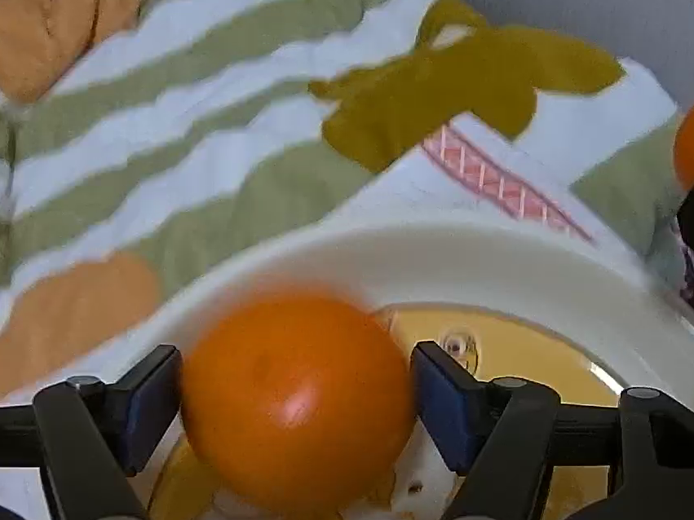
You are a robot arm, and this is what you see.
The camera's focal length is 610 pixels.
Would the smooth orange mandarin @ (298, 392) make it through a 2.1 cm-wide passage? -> no
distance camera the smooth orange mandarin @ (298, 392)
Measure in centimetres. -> 13.1 cm
